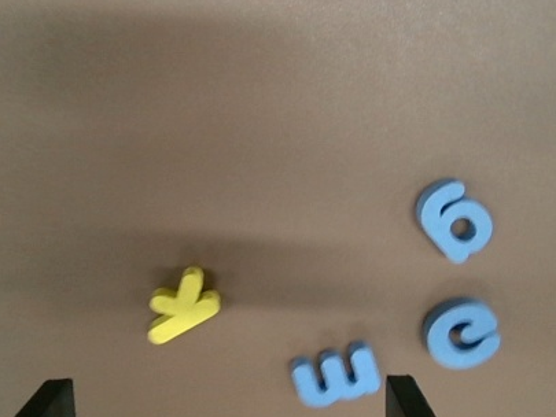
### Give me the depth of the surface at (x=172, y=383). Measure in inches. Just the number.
9.7

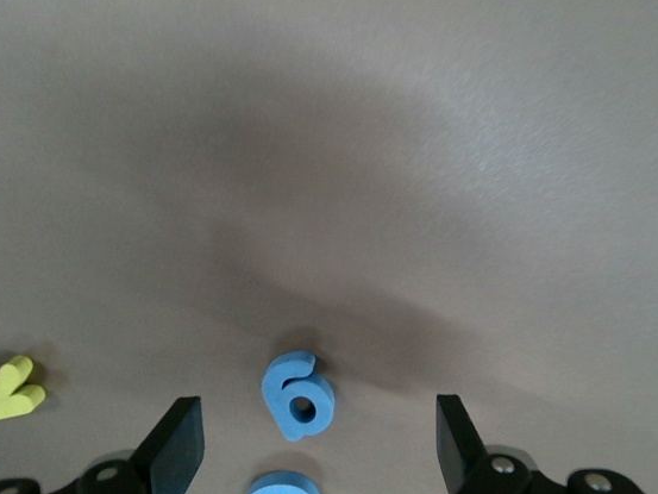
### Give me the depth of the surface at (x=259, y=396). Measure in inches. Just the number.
7.3

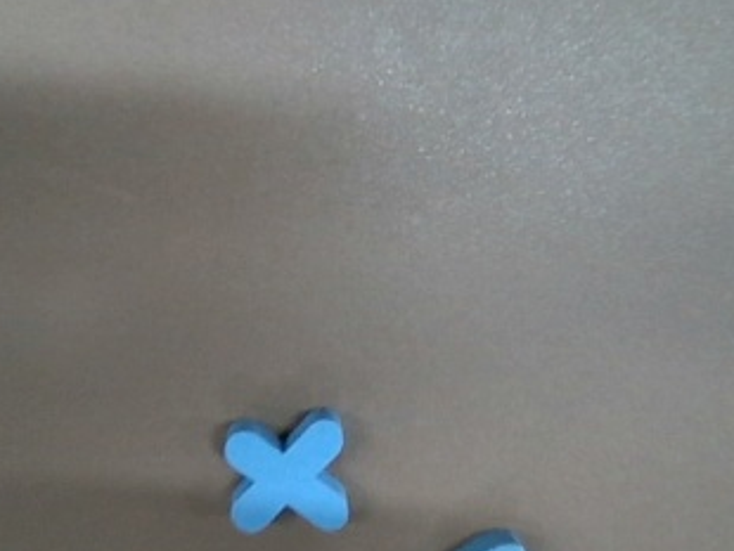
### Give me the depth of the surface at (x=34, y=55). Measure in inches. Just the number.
6.8

